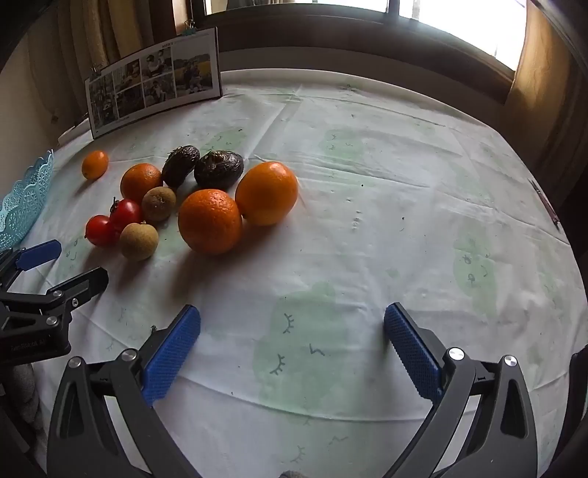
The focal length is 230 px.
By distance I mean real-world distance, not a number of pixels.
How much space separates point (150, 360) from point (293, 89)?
41.9 cm

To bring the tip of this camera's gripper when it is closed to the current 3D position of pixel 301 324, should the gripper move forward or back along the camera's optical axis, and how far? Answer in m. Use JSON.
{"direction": "back", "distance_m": 0.024}

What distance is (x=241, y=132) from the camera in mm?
234

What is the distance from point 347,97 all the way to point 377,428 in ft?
1.31

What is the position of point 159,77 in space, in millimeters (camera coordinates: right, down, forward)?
(-236, -294, 267)

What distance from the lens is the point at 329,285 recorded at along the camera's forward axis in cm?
11.7

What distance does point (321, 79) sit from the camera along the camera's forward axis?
33.6 cm

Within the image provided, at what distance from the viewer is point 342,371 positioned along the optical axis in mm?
90

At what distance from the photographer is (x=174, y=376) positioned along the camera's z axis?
74 mm

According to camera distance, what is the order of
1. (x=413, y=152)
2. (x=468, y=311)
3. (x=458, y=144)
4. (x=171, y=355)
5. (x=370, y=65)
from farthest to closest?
(x=370, y=65)
(x=458, y=144)
(x=413, y=152)
(x=468, y=311)
(x=171, y=355)

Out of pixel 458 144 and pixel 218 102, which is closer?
pixel 458 144

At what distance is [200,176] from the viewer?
158 mm

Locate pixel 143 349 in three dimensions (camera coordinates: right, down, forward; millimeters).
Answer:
(-58, 41, 66)

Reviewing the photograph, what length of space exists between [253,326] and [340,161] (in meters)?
0.15

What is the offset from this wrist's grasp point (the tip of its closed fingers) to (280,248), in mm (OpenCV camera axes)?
(-8, -33, 3)

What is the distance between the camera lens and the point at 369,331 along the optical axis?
0.10 metres

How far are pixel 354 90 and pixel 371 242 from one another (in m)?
0.34

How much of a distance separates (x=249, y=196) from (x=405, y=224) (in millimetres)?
104

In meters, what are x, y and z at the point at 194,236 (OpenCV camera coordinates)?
(-0.052, -0.003, 0.114)

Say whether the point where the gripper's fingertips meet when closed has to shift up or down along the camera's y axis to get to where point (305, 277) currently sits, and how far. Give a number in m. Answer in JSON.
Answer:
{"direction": "up", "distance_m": 0.018}

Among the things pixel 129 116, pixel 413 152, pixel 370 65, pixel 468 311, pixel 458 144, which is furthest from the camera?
pixel 370 65

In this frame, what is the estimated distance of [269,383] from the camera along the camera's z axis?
0.09 m

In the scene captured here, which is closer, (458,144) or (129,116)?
(458,144)

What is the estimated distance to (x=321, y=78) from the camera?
1.102ft

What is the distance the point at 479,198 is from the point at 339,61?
597mm

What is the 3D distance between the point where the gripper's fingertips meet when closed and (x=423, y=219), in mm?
108

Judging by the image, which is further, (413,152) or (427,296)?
(413,152)
